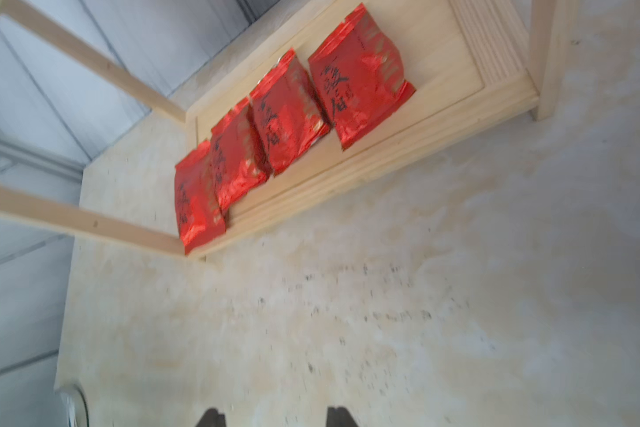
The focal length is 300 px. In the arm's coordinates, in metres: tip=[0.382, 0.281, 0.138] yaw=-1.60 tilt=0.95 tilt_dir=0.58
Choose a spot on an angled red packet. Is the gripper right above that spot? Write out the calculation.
Angled red packet: at (202, 225)
Spot straight below the gripper: (400, 374)
Error right in the image ≈ -0.160 m
Error up in the image ≈ 0.114 m
Image right, in the arm's axes = (cos(yaw), sin(yaw)) = (cos(-1.60), sin(-1.60)) = (-0.029, -1.000)
Image up, in the arm's axes = (-sin(yaw), cos(yaw)) = (1.000, -0.029)
Move = error right × image right + error up × image up = -0.160 × (-0.029, -1.000) + 0.114 × (1.000, -0.029) = (0.119, 0.157) m
New position = tip + move = (0.382, 0.281) + (0.119, 0.157) = (0.501, 0.438) m
Length of the move = √(0.119² + 0.157²) = 0.197 m
Lined up (within 0.02 m)? 0.197 ≥ 0.02, so no
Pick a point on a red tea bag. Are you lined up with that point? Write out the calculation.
Red tea bag: at (363, 87)
Spot straight below the gripper: (400, 374)
Error right in the image ≈ 0.006 m, ignoring height (the point only appears left of the landing spot because of the viewpoint)
Error up in the image ≈ 0.169 m
Image right, in the arm's axes = (cos(yaw), sin(yaw)) = (cos(-1.60), sin(-1.60)) = (-0.029, -1.000)
Image up, in the arm's axes = (-sin(yaw), cos(yaw)) = (1.000, -0.029)
Move = error right × image right + error up × image up = 0.006 × (-0.029, -1.000) + 0.169 × (1.000, -0.029) = (0.169, -0.011) m
New position = tip + move = (0.382, 0.281) + (0.169, -0.011) = (0.551, 0.270) m
Length of the move = √(0.169² + (-0.011)²) = 0.169 m
Lined up (within 0.02 m)? 0.169 ≥ 0.02, so no
